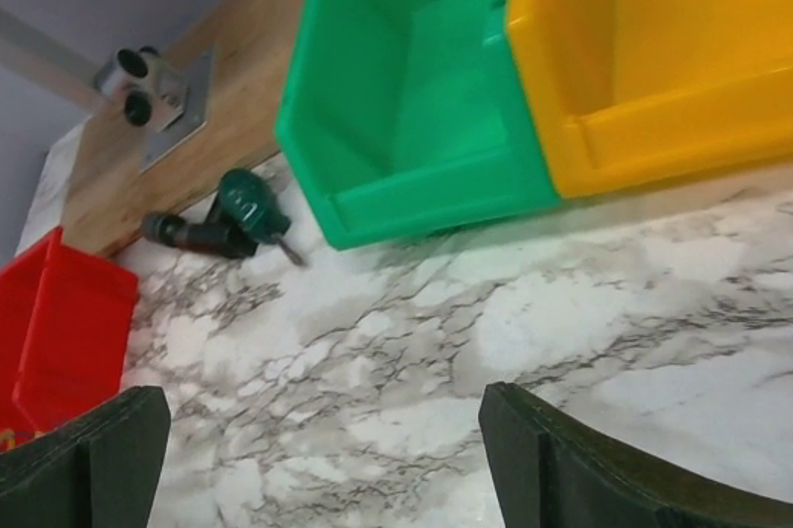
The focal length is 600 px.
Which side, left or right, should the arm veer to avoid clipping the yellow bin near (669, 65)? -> left
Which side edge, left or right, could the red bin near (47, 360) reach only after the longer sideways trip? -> right
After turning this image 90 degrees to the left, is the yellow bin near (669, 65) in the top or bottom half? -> top
